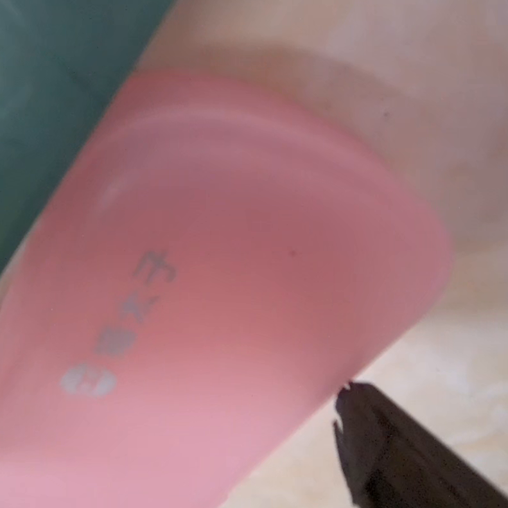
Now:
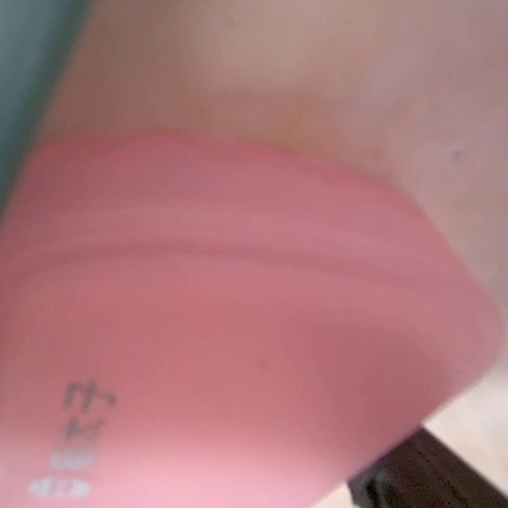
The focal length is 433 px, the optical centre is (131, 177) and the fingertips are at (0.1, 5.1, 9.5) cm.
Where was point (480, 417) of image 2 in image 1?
[406, 383]
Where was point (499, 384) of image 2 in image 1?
[418, 347]
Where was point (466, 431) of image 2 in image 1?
[401, 397]
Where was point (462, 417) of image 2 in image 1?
[389, 382]
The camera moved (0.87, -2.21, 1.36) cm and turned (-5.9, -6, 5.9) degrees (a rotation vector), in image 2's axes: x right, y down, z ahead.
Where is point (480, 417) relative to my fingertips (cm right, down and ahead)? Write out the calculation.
Match in image 1: (406, 383)
Lens distortion: small
Without the rotation = (406, 383) rotated by (5.9, 6, -5.9) degrees = (480, 312)
Shift in y = 312 − 417 = -105 px
Pixels from centre = 312 − 177 = 135 px
Depth = (focal length × move down − pixels from centre × move ahead) / shift = (433 × (-2.21) − 135 × 1.36) / (-105) = (-956.93 − 183.6) / (-105) = -1140.53 / (-105) = 10.9 cm
Right of the camera ≈ 8.8 cm
Down from the camera ≈ 5.6 cm
From the fingertips = (right, down, depth) − fingertips = (8.8, 5.6, 10.9) − (0.1, 5.1, 9.5) = (8.7, 0.5, 1.4) cm
Between the fingers? no
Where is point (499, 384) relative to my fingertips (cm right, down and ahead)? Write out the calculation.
Match in image 1: (418, 347)
Lens distortion: small
Without the rotation = (418, 347) rotated by (5.9, 6, -5.9) degrees = (492, 275)
Shift in y = 275 − 384 = -109 px
Pixels from centre = 275 − 177 = 98 px
Depth = (focal length × move down − pixels from centre × move ahead) / shift = (433 × (-2.21) − 98 × 1.36) / (-109) = (-956.93 − 133.28) / (-109) = -1090.21 / (-109) = 10.0 cm
Right of the camera ≈ 8.5 cm
Down from the camera ≈ 4.5 cm
From the fingertips = (right, down, depth) − fingertips = (8.5, 4.5, 10.0) − (0.1, 5.1, 9.5) = (8.4, -0.6, 0.5) cm
Between the fingers? no
